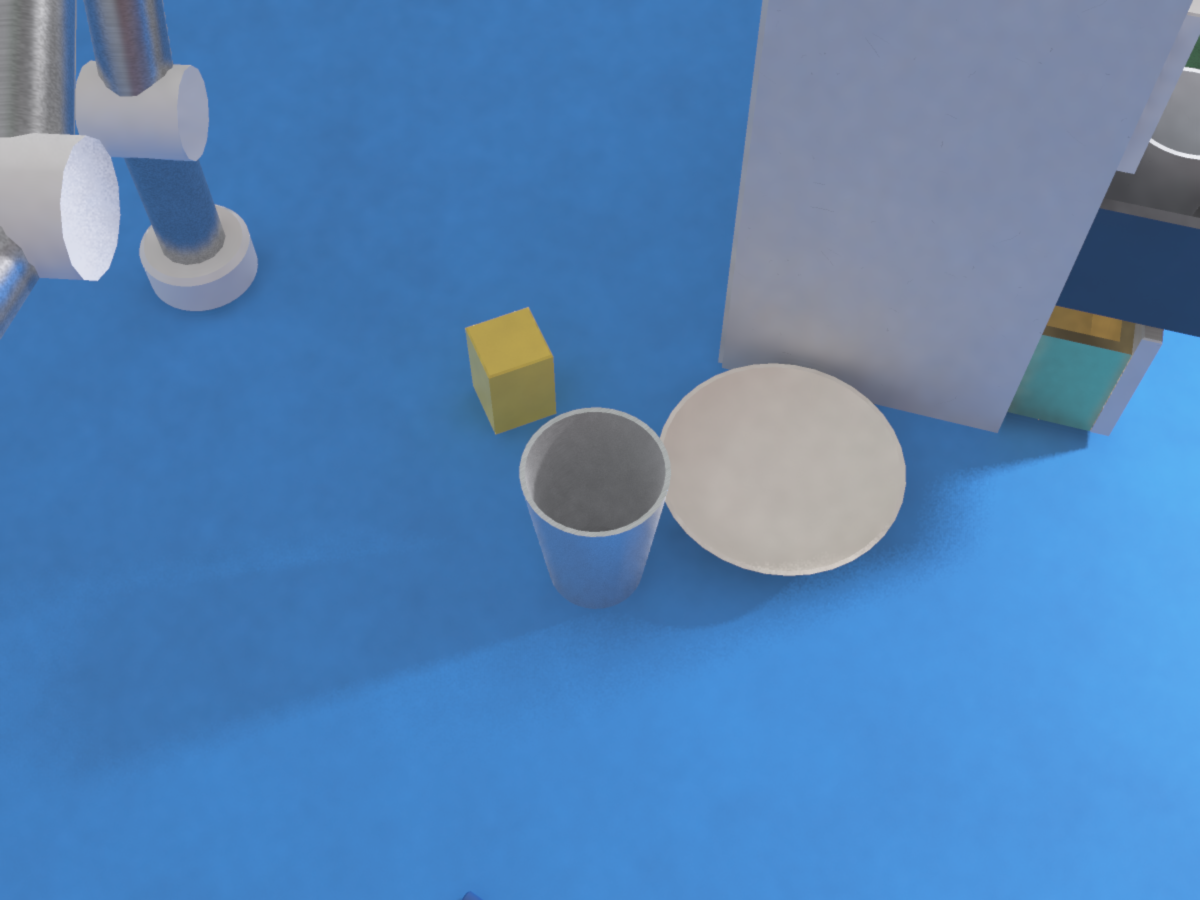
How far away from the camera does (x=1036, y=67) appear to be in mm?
654

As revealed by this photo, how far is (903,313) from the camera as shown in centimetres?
82.8

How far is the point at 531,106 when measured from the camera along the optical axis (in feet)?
3.486

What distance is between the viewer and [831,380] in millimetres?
881

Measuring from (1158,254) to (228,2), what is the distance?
0.772 meters

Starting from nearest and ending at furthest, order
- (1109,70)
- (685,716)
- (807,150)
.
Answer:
(1109,70)
(807,150)
(685,716)

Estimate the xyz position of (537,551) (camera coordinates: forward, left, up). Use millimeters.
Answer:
(852, 39, -64)

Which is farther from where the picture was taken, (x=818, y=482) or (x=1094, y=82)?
(x=818, y=482)

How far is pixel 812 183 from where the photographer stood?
760 mm

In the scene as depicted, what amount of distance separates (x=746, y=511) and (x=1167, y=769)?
0.938 ft

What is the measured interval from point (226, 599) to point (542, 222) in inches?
14.16

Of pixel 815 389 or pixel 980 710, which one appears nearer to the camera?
pixel 980 710

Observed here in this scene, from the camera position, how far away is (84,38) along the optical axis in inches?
43.50

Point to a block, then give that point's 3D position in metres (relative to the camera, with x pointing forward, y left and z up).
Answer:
(512, 370), at (0.846, 0.055, 0.050)

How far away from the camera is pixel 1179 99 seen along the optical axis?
808 mm

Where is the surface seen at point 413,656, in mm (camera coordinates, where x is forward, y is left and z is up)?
(814, 112, -124)

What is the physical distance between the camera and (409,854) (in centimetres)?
75.1

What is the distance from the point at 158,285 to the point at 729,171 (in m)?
0.424
